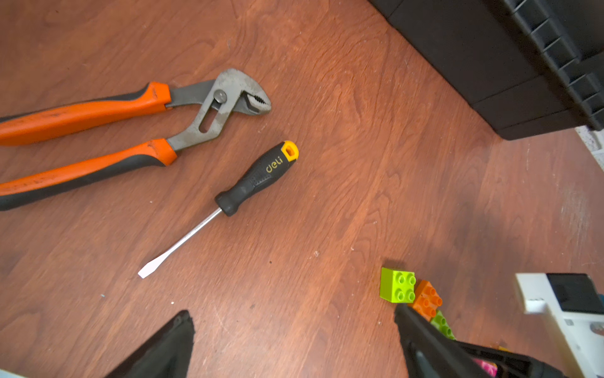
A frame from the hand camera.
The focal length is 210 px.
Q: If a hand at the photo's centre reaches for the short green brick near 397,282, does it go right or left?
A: right
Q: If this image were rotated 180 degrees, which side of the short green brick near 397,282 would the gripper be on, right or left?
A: right
